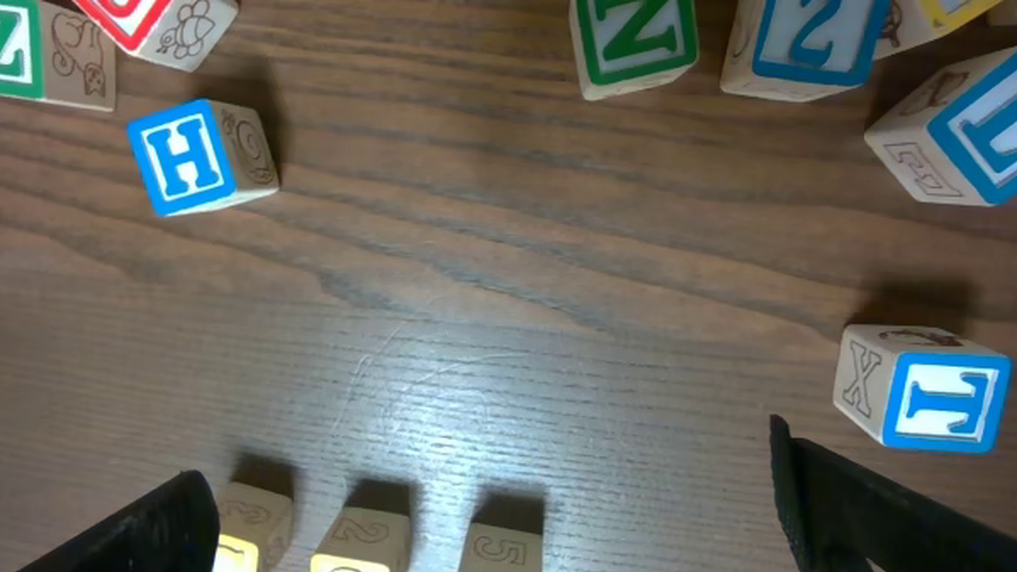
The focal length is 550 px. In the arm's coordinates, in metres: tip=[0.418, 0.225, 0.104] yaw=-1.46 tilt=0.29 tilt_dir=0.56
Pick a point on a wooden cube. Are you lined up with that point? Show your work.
Wooden cube: pixel (360, 557)
Going straight down, the gripper lands at: (518, 348)
Offset right in the image: about -0.055 m
Offset up in the image: about -0.074 m
Image right, in the arm's axes = (cos(yaw), sin(yaw)) = (cos(-1.46), sin(-1.46)) = (0.111, -0.994)
Image up, in the arm's axes = (-sin(yaw), cos(yaw)) = (0.994, 0.111)
Move = offset right * image right + offset up * image up = -0.055 * (0.111, -0.994) + (-0.074) * (0.994, 0.111) = (-0.080, 0.046) m
Goal = tip + move = (0.418, 0.225) + (-0.080, 0.046) = (0.338, 0.271) m
Distance to move = sqrt((-0.080)^2 + 0.046^2) = 0.092 m
Lined up (within 0.02 m)? 0.092 >= 0.02, so no
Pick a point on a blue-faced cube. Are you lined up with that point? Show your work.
Blue-faced cube: pixel (922, 381)
Going straight down, the gripper lands at: (518, 348)
Offset right in the image: about 0.119 m
Offset up in the image: about 0.002 m
Image right, in the arm's axes = (cos(yaw), sin(yaw)) = (cos(-1.46), sin(-1.46)) = (0.111, -0.994)
Image up, in the arm's axes = (-sin(yaw), cos(yaw)) = (0.994, 0.111)
Move = offset right * image right + offset up * image up = 0.119 * (0.111, -0.994) + 0.002 * (0.994, 0.111) = (0.015, -0.118) m
Goal = tip + move = (0.418, 0.225) + (0.015, -0.118) = (0.433, 0.107) m
Distance to move = sqrt(0.015^2 + (-0.118)^2) = 0.119 m
Lined up (within 0.02 m)? 0.119 >= 0.02, so no
